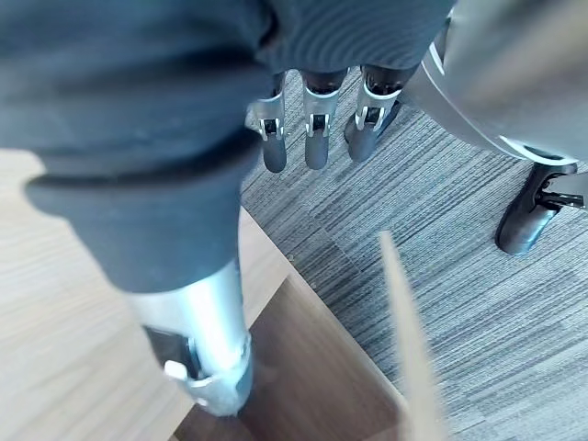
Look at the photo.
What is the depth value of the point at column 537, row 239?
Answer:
Approximately 52.4cm.
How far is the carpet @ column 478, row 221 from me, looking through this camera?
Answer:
It's 54.2cm away.
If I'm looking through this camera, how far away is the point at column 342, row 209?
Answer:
Close to 60.1cm.
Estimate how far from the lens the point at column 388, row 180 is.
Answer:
Close to 56.5cm.
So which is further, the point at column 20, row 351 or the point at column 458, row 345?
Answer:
the point at column 458, row 345
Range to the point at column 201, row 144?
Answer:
5.1cm, roughly.
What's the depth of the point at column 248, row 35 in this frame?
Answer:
Estimated at 5.2cm.
